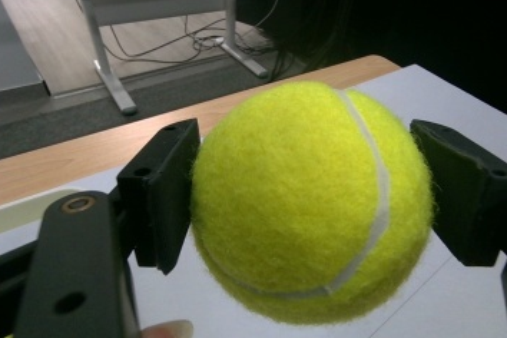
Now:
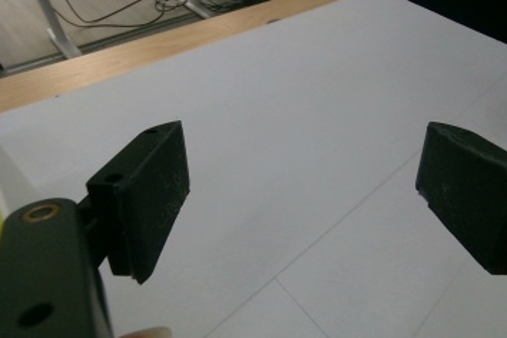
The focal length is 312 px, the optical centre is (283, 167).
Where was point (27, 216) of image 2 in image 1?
on the gripper
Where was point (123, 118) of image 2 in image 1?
hidden
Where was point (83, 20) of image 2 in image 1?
[127, 54]
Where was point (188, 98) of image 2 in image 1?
hidden
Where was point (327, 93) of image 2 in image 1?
hidden
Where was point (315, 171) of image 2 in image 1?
hidden
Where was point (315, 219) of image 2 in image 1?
[366, 316]
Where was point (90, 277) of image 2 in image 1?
on the gripper
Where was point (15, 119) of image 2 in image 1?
[92, 185]
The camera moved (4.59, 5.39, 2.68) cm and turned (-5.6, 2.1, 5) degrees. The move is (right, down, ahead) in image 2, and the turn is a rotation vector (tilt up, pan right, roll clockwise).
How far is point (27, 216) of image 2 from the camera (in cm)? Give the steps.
Match in image 1: it moves with the camera, so can't triangulate
Depth by eye ≈ 6.7 cm
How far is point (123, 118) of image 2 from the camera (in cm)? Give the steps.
Match in image 1: hidden, so can't triangulate
Depth by eye ≈ 32.1 cm
